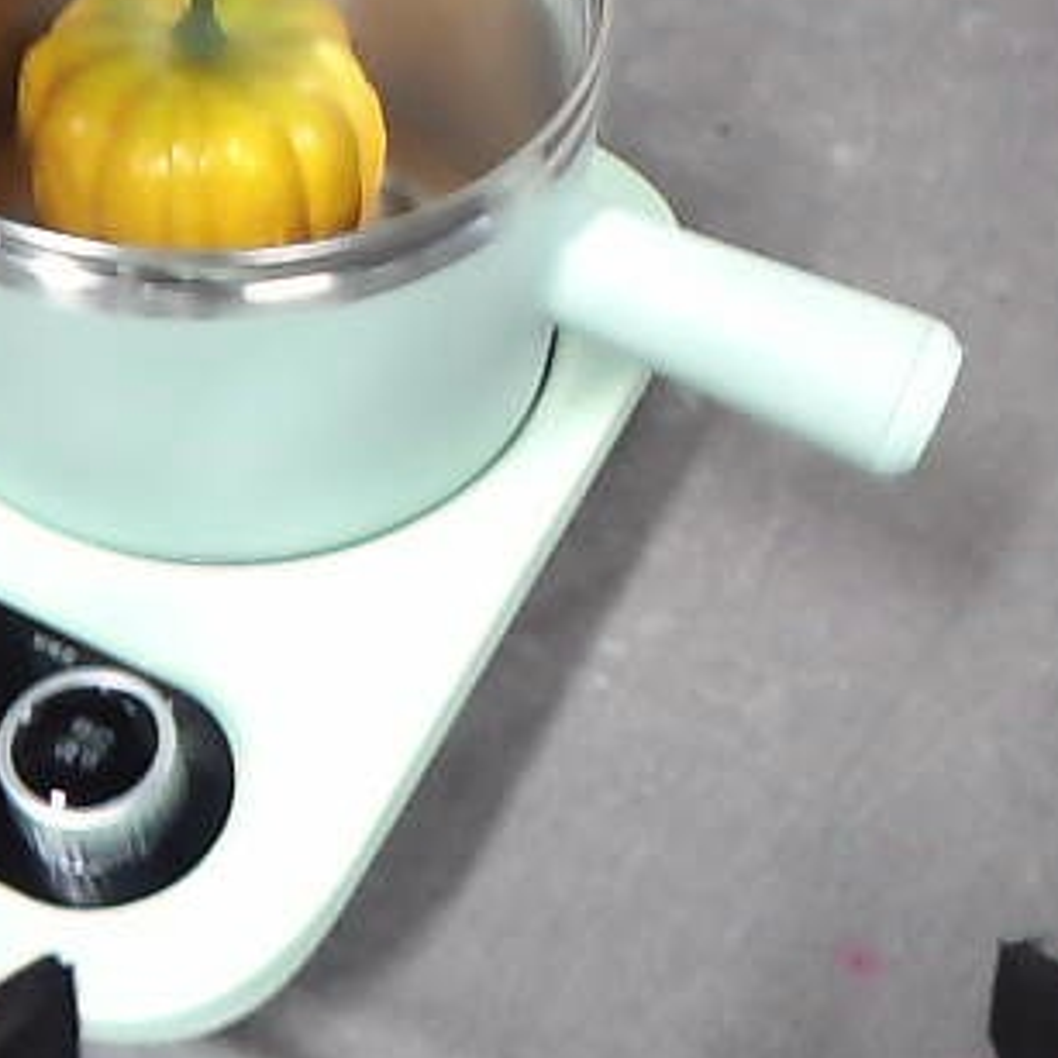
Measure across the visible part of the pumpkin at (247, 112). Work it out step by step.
Real size ≈ 8.0 cm
Opposite edges: (15, 112), (384, 112)
Size in the image = 384 − 15 = 369 px
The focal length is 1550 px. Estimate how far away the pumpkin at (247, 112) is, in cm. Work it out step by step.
Depth = focal length × real size / size in the image = 1550 × 8.0 / 369 = 33.6 cm
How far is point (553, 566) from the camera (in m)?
0.410
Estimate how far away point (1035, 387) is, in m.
0.458
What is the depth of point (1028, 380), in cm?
45.9
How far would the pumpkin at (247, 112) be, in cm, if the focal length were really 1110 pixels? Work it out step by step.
Depth = focal length × real size / size in the image = 1110 × 8.0 / 369 = 24.1 cm
